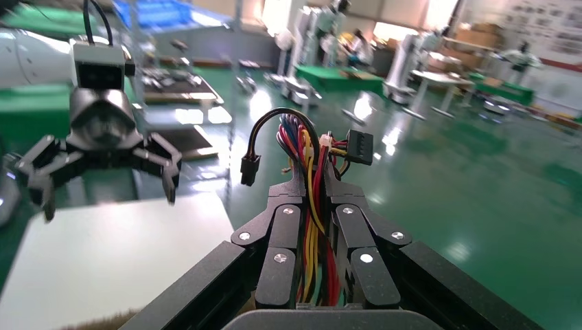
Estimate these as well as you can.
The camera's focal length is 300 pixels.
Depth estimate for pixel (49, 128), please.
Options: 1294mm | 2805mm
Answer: 1294mm
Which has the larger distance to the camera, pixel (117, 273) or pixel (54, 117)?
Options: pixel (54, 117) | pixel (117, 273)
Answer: pixel (54, 117)
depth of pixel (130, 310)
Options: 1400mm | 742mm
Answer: 742mm
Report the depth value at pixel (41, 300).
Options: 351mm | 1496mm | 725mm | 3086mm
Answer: 725mm
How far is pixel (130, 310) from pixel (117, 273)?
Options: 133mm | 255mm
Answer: 133mm
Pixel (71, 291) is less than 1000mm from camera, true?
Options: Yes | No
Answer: Yes
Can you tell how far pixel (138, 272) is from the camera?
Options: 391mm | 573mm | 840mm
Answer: 840mm
